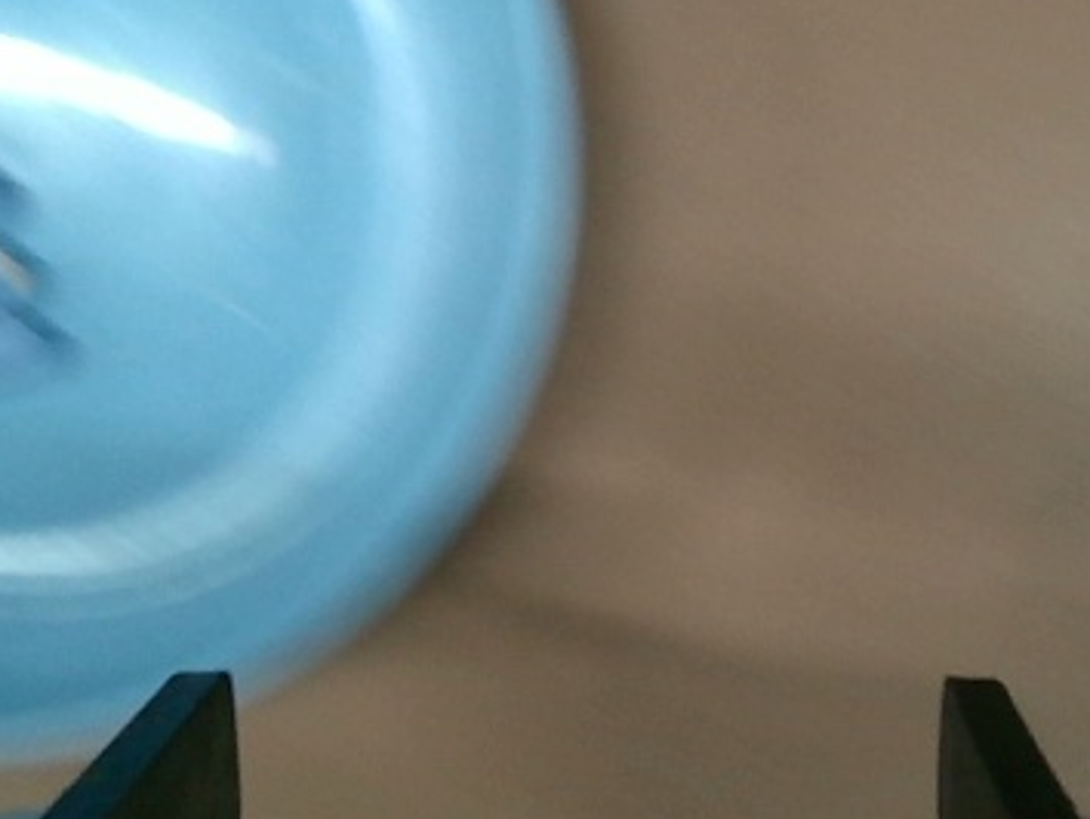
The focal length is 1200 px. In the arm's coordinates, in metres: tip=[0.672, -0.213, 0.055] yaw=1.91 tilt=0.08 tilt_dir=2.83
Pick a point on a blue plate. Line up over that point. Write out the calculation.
Blue plate: pixel (441, 7)
Going straight down, the gripper lands at: (592, 619)
Gap right in the picture ≈ -0.022 m
Gap up in the picture ≈ 0.111 m
Picture right, in the arm's axes = (cos(yaw), sin(yaw)) = (cos(1.91), sin(1.91)) = (-0.333, 0.943)
Picture up, in the arm's axes = (-sin(yaw), cos(yaw)) = (-0.943, -0.333)
Move = gap right × picture right + gap up × picture up = -0.022 × (-0.333, 0.943) + 0.111 × (-0.943, -0.333) = (-0.097, -0.058) m
Target = tip + move = (0.672, -0.213) + (-0.097, -0.058) = (0.575, -0.271) m
Distance to move = √((-0.097)² + (-0.058)²) = 0.113 m
Lined up already (within 0.02 m)? 0.113 ≥ 0.02, so no
